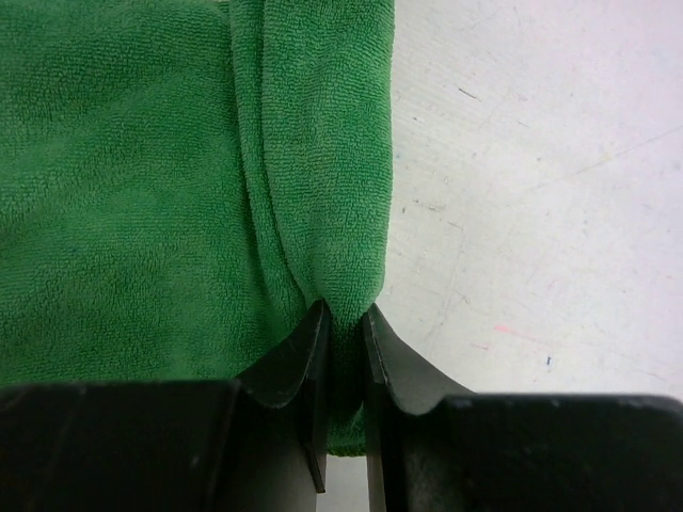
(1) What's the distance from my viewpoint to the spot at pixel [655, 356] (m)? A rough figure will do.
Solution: 0.25 m
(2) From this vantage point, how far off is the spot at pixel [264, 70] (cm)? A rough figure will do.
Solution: 14 cm
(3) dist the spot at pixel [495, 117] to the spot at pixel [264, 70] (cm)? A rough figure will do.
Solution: 12 cm
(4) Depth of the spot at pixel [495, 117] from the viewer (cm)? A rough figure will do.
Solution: 21 cm
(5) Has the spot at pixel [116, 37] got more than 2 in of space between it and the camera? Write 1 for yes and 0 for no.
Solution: 1
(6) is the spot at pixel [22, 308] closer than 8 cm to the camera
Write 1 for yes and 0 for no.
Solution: 0
